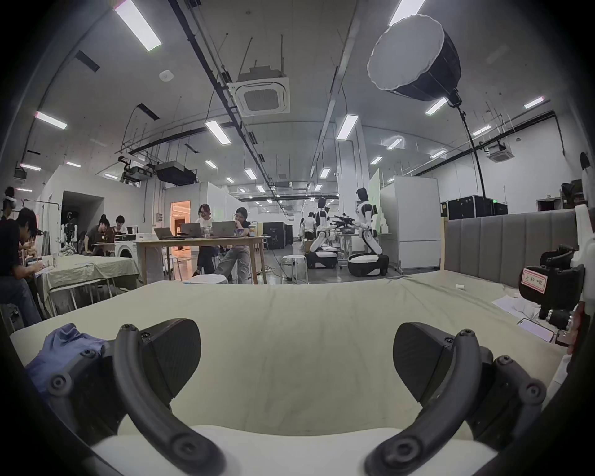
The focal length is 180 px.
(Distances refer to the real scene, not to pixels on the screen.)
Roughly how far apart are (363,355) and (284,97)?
3.603m

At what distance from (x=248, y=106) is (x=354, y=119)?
2369 mm

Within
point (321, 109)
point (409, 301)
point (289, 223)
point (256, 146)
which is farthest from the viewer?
point (289, 223)

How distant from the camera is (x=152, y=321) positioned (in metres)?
0.426

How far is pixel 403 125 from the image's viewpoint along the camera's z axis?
17.318 ft

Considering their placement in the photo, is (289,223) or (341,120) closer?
(341,120)

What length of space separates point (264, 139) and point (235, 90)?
5078 millimetres

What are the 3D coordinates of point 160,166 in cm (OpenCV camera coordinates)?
(-502.0, -261.0, 479.2)

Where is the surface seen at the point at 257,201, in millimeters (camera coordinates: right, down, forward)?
(-2125, -1915, 8922)

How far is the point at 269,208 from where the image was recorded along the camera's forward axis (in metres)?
9.009

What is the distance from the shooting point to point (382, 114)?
193.16 inches

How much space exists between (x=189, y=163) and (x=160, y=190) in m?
2.267

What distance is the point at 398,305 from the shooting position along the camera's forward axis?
575 millimetres

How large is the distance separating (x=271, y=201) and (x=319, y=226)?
19.211ft

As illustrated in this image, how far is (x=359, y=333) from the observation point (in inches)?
16.87

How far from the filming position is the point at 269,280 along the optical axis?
2.913m

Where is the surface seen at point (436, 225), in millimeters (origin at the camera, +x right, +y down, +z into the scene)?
(2607, -248, 2664)

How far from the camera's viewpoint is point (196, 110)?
4.162m

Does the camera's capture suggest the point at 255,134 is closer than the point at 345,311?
No

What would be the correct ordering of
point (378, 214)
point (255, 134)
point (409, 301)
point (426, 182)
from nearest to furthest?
point (409, 301) → point (426, 182) → point (378, 214) → point (255, 134)

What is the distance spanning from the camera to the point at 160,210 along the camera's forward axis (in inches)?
236.93

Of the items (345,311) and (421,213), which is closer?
(345,311)

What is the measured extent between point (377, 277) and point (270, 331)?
268.3 centimetres
